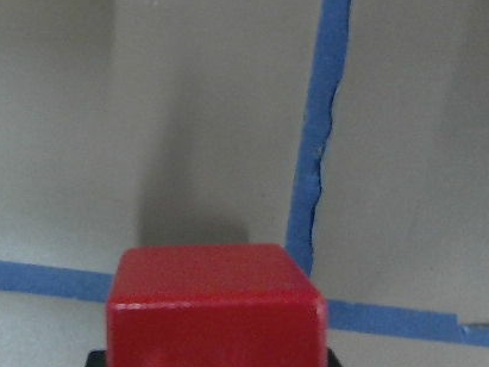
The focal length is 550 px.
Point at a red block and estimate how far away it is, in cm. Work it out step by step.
Pixel: (217, 346)
Endpoints: (108, 354), (325, 354)
Size in pixels = 325 - 108 = 217 px
Physical size ≈ 5.0 cm
Depth = focal length × physical size / size in pixels = 550 × 5.0 / 217 = 12.7 cm
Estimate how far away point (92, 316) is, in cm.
18.2
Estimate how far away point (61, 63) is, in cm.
17.3
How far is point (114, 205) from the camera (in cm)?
17.8
